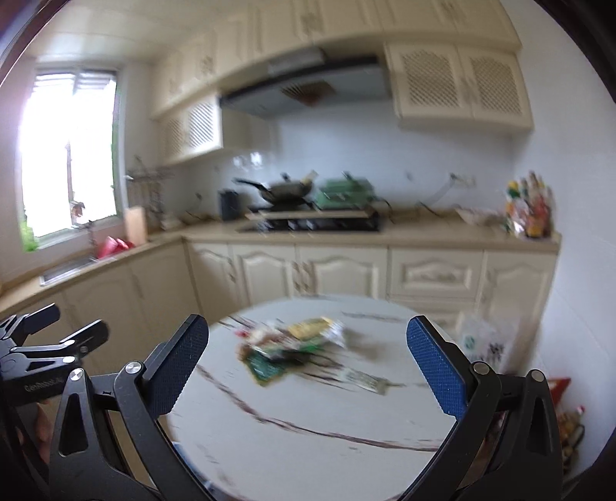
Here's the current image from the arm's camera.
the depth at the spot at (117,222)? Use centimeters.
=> 136.3 cm
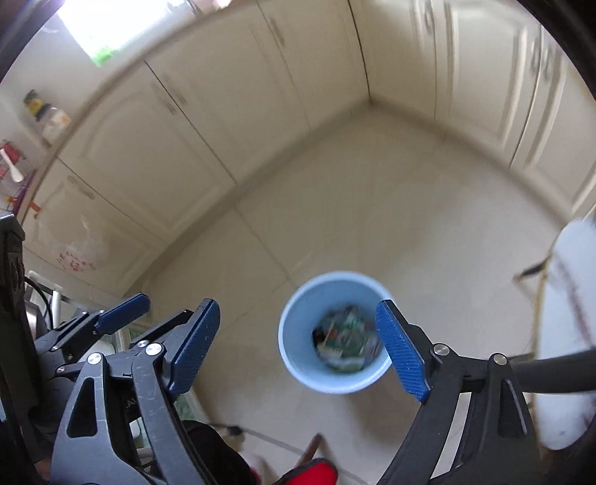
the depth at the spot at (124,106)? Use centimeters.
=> 34.3 cm
